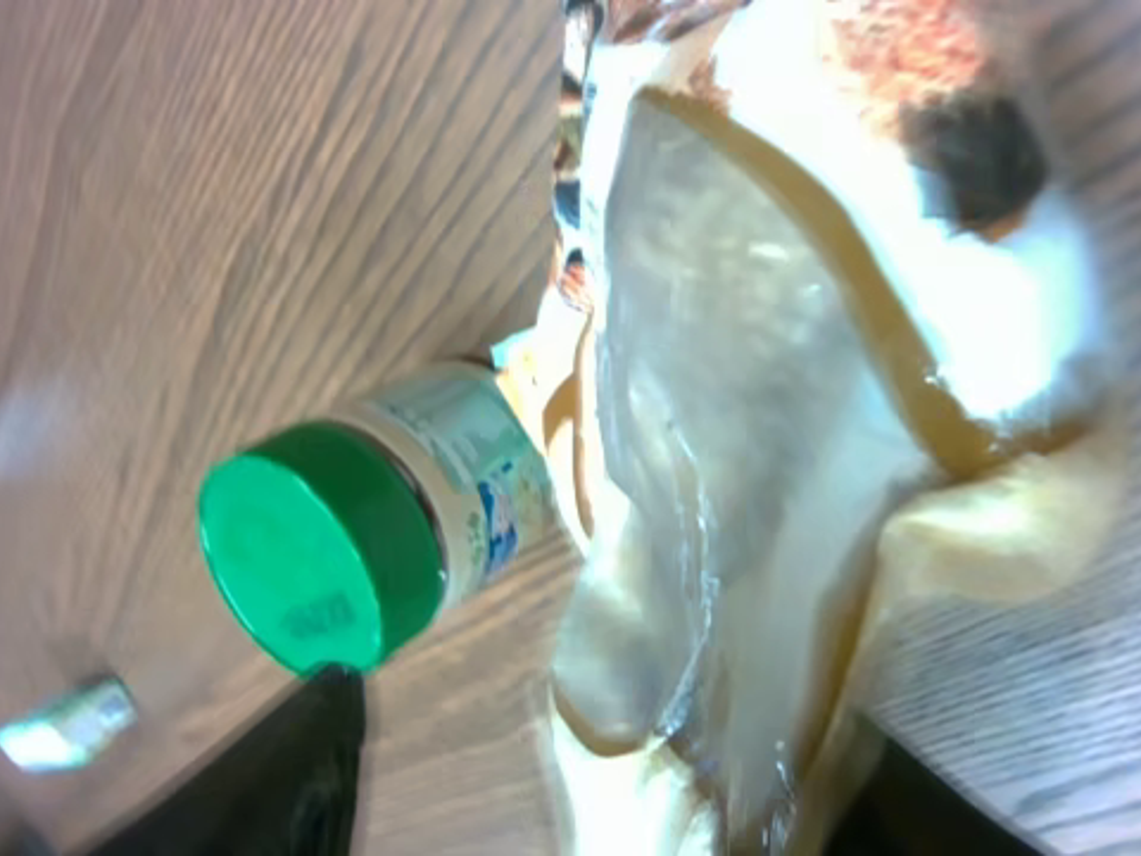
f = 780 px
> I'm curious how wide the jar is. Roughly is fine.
Approximately 2 in.
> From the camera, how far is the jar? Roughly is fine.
About 7 in.
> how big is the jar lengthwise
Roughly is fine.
Estimated 4 in.
